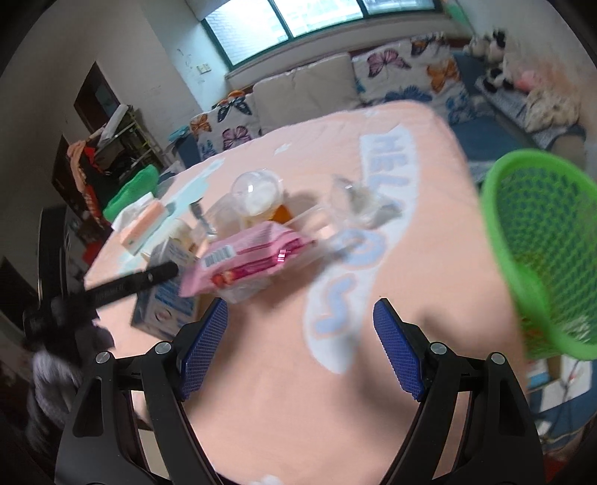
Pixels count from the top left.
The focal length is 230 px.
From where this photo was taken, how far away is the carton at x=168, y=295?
20.3 cm

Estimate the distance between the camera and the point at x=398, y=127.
35.9 cm

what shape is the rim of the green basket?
round

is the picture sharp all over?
No, it's a bit soft and blurry in places, including the dark object at the left.

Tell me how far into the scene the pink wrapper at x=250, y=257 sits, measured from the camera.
19.0 cm

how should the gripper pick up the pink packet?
gently, without crushing it

